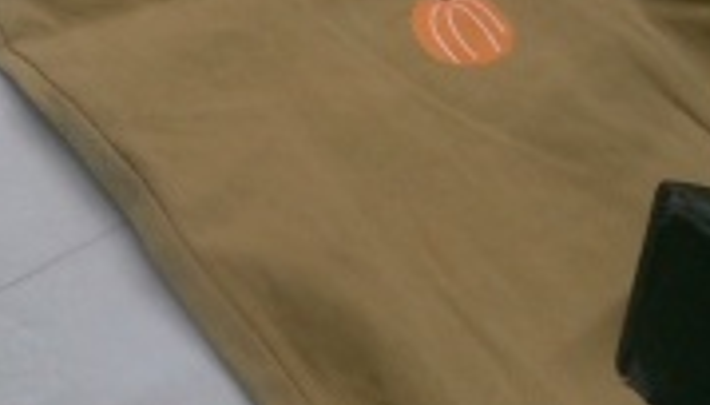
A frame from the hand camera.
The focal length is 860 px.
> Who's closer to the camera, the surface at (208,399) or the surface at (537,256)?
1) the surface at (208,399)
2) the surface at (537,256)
1
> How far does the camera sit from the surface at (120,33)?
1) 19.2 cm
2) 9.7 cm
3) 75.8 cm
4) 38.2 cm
1
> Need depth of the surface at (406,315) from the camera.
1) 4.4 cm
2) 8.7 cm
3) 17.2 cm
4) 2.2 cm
3
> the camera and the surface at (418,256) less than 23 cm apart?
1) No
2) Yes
2
